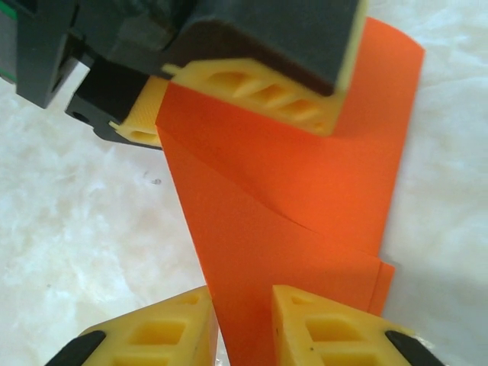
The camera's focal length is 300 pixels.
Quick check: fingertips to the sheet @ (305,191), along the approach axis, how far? About 0.042 m.
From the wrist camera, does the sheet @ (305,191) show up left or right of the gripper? Looks like right.
